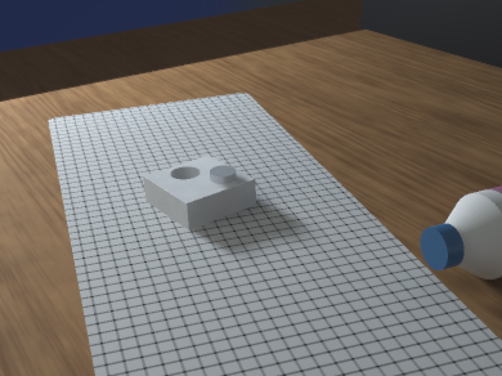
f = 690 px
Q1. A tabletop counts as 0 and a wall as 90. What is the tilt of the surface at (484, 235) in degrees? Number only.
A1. 60

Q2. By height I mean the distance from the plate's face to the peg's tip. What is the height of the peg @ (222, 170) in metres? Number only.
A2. 0.007

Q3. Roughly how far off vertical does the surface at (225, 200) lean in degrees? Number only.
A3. 0

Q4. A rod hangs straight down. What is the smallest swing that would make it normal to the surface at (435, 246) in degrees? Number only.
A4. 90

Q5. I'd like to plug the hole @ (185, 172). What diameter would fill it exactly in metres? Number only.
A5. 0.027

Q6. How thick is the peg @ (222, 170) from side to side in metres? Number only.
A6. 0.023

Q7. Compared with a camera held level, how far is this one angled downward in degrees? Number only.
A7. 26

